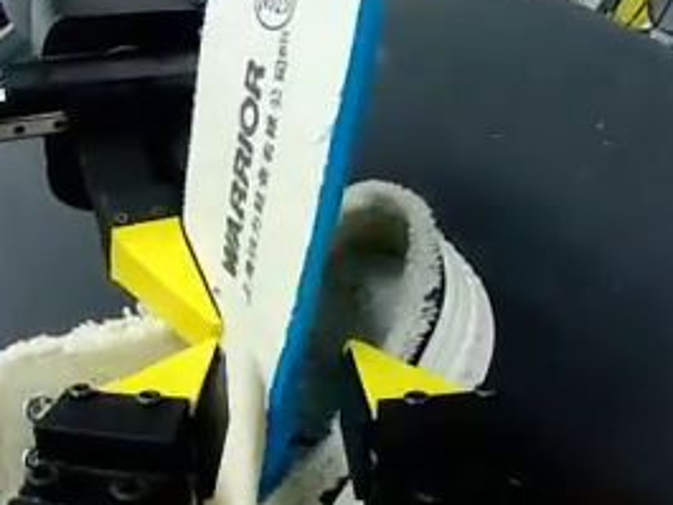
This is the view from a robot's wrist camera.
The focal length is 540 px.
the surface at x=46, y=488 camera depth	7.1 cm.
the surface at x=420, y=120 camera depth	22.5 cm.
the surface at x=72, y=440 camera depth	7.7 cm.
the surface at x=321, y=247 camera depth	10.2 cm.
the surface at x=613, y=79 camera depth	18.6 cm.
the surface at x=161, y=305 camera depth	14.3 cm.
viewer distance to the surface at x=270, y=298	11.3 cm.
